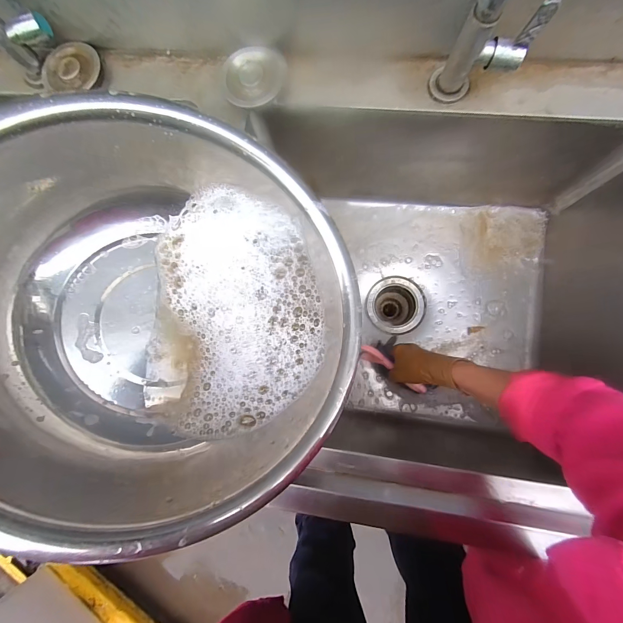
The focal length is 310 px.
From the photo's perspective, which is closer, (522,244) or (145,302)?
(145,302)

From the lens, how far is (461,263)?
596mm

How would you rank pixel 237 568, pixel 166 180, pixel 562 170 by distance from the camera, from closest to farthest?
pixel 166 180, pixel 562 170, pixel 237 568

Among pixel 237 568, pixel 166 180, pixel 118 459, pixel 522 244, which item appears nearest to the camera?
pixel 118 459

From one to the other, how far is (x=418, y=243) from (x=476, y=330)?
0.196 metres

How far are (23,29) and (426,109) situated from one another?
1.707 feet

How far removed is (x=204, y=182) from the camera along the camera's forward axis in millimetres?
338

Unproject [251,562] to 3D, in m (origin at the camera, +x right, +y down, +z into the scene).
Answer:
(-0.199, 0.829, 1.037)

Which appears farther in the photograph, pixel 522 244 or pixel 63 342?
pixel 522 244

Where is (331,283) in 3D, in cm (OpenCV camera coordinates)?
(2.1, -3.1, 34.1)

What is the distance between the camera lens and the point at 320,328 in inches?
13.95

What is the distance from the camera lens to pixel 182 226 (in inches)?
14.20

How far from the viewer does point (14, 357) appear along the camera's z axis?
0.260 meters

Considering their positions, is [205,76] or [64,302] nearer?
[64,302]

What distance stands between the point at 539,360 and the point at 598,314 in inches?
5.35

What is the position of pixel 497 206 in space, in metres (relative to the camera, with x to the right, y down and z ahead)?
(0.350, -0.197, 0.593)

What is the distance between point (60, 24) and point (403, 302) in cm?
69.3

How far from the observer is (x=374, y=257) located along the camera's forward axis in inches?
24.43

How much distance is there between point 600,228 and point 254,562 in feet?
4.151

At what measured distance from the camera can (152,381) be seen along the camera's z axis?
339 mm

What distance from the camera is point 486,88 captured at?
384mm

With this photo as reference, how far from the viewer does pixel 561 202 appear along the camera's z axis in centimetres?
53.3

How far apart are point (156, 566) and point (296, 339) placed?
123.9 cm
